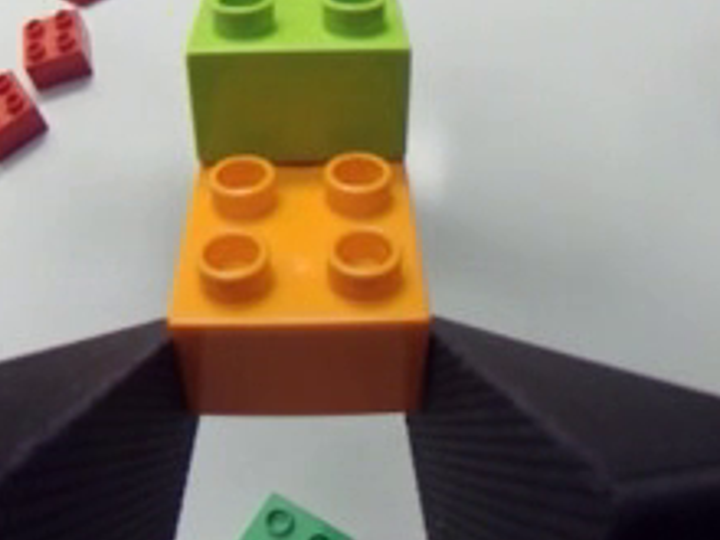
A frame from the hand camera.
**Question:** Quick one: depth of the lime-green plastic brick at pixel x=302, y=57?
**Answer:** About 9.7 centimeters from the camera.

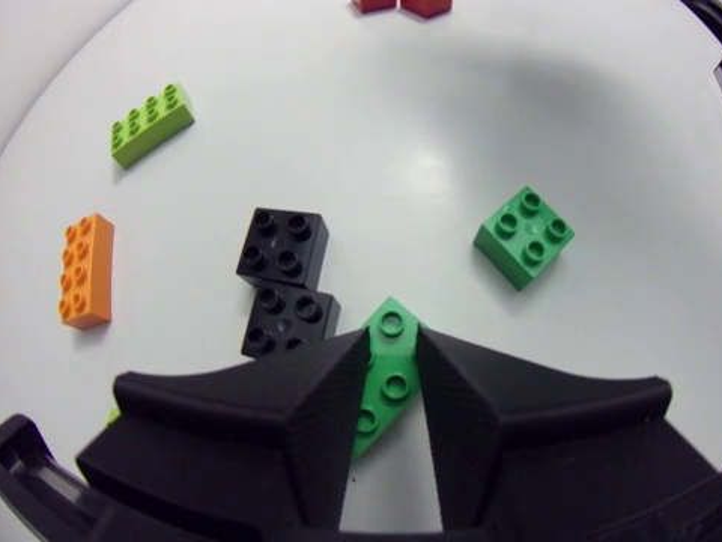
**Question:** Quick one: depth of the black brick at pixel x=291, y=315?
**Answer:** About 12.9 centimeters from the camera.

